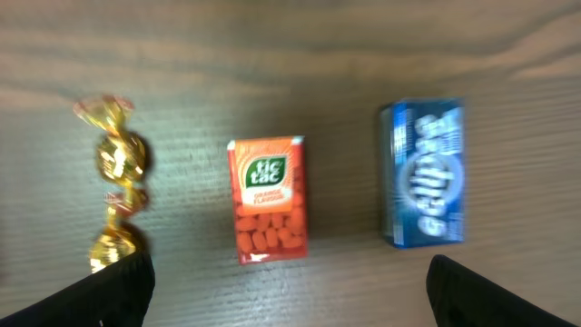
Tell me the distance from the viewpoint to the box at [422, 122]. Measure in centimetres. ~15.4 cm.
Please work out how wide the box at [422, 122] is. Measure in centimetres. ~4.1 cm.
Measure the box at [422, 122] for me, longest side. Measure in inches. ~3.0 in.
